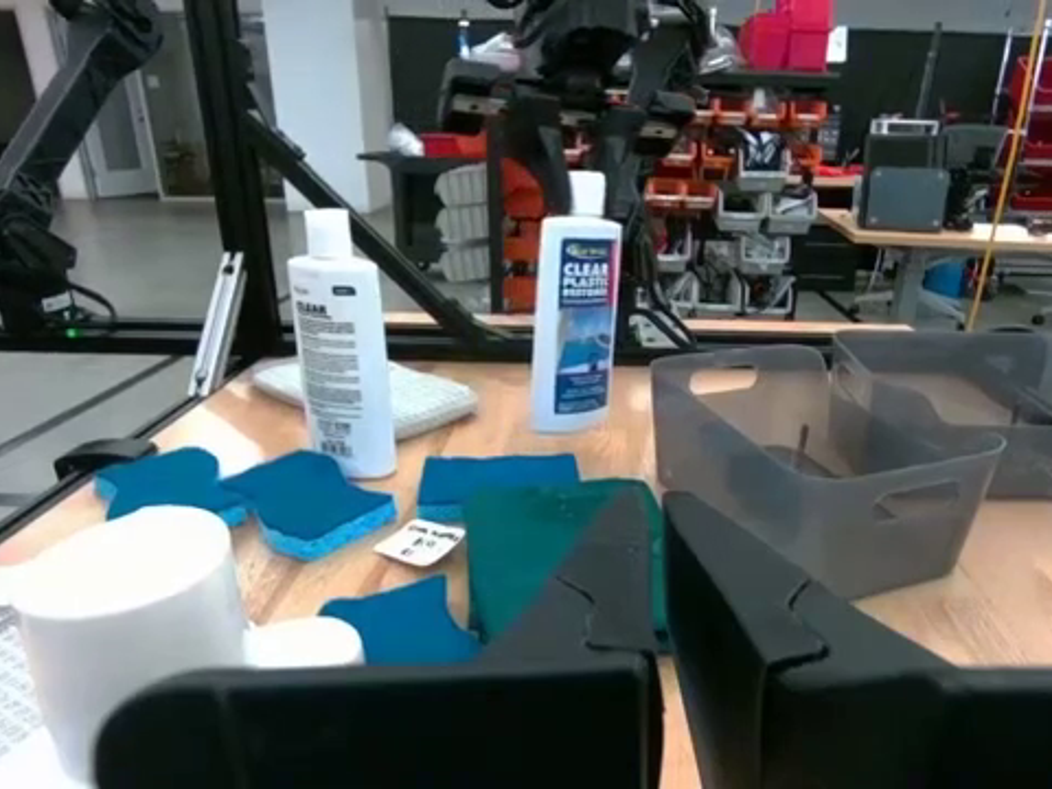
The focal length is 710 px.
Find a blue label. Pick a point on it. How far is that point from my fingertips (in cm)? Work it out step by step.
Where the fingertips would meet: pixel (665, 519), depth ≈ 10.9 cm
Blue label: pixel (575, 318), depth ≈ 49.4 cm
Ahead = object depth - fingertip depth = 49.4 - 10.9 = 38.5 cm
Right of the fingertips ≈ -2.5 cm
Down from the fingertips ≈ -7.4 cm
Straight-line distance = sqrt(ahead^2 + right^2 + down^2) = sqrt(38.5^2 + (-2.5)^2 + (-7.4)^2) = 39.3 cm
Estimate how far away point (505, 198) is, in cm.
255.1
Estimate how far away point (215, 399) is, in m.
0.615
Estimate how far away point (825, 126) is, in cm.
444.5
